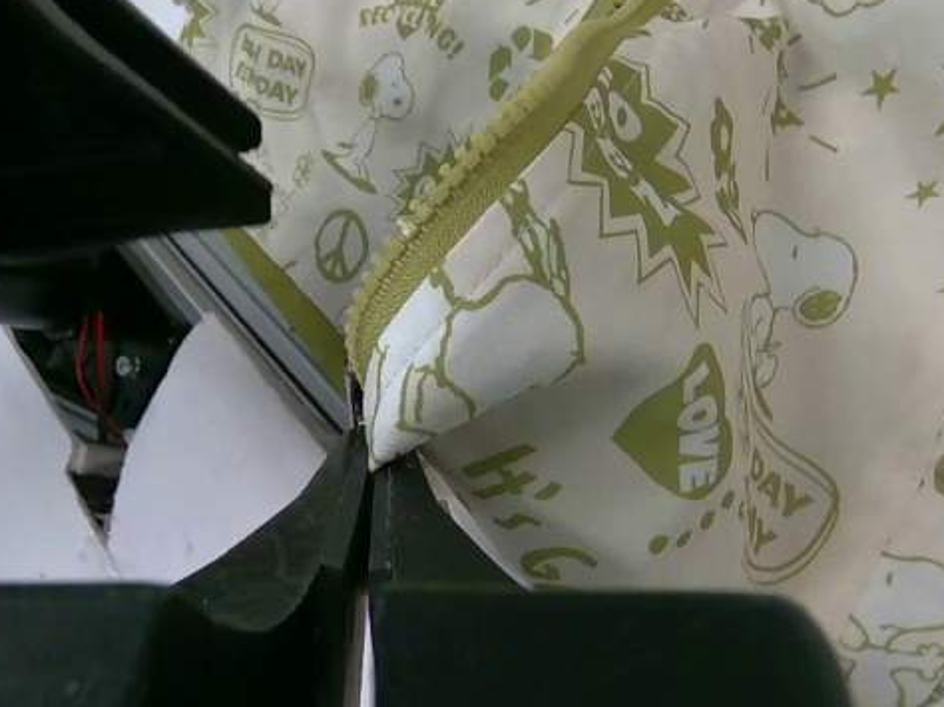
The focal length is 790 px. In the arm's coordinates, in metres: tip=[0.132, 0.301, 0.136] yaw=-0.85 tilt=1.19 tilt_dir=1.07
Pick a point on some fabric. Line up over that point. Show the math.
Fabric: at (690, 317)
Where the gripper would land: (633, 469)
Offset right in the picture ~ 0.050 m
Offset up in the picture ~ 0.024 m
Picture right, in the arm's axes = (cos(yaw), sin(yaw)) = (cos(-0.85), sin(-0.85)) = (0.660, -0.751)
Picture up, in the arm's axes = (-sin(yaw), cos(yaw)) = (0.751, 0.660)
Move = offset right * picture right + offset up * picture up = 0.050 * (0.660, -0.751) + 0.024 * (0.751, 0.660) = (0.051, -0.022) m
Target = tip + move = (0.132, 0.301) + (0.051, -0.022) = (0.183, 0.279) m
Length of the move = sqrt(0.051**2 + (-0.022)**2) = 0.056 m
Lined up already (within 0.02 m)? 0.056 >= 0.02, so no
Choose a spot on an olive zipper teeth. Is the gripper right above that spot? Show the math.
Olive zipper teeth: at (427, 226)
Where the gripper would land: (633, 469)
Offset right in the picture ~ 0.025 m (measured in the arm's xy plane; from this camera angle, the point appears left of the landing spot)
Offset up in the picture ~ 0.035 m
Picture right, in the arm's axes = (cos(yaw), sin(yaw)) = (cos(-0.85), sin(-0.85)) = (0.660, -0.751)
Picture up, in the arm's axes = (-sin(yaw), cos(yaw)) = (0.751, 0.660)
Move = offset right * picture right + offset up * picture up = 0.025 * (0.660, -0.751) + 0.035 * (0.751, 0.660) = (0.043, 0.004) m
Target = tip + move = (0.132, 0.301) + (0.043, 0.004) = (0.175, 0.305) m
Length of the move = sqrt(0.043**2 + 0.004**2) = 0.043 m
Lined up (within 0.02 m)? 0.043 >= 0.02, so no
